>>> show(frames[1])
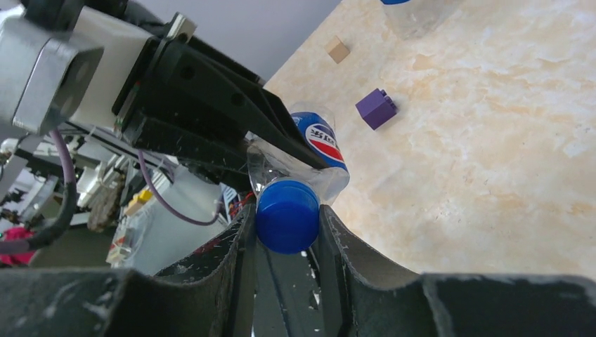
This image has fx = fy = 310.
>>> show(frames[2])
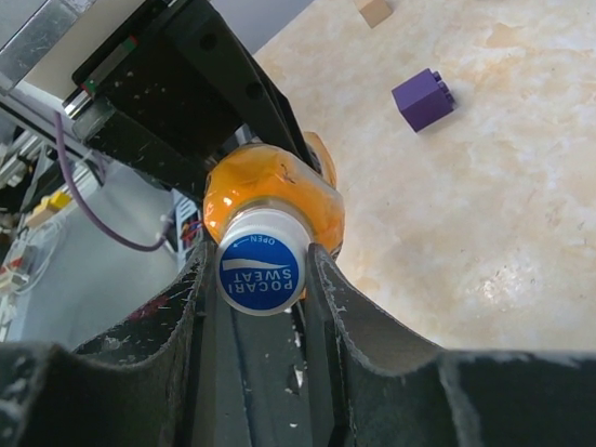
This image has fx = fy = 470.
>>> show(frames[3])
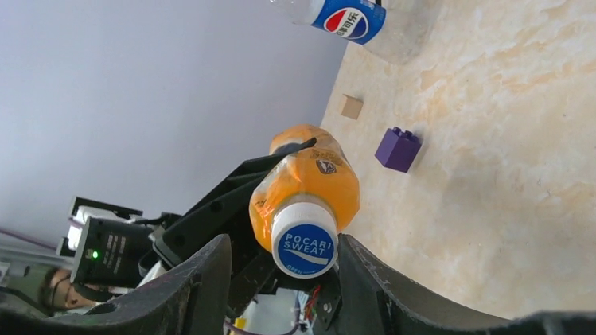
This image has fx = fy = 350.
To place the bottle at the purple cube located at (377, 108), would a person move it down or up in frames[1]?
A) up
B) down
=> A
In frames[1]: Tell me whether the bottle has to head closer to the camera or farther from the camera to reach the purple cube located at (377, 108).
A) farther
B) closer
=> A
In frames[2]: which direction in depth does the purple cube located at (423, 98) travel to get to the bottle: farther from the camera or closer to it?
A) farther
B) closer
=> B
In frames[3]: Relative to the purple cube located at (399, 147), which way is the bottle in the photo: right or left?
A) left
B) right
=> A
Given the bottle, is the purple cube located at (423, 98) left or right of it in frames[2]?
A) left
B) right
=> B
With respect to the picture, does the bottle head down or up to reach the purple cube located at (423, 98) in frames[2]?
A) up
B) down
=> A
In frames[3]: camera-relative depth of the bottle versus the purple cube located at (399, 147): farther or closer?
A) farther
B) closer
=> B
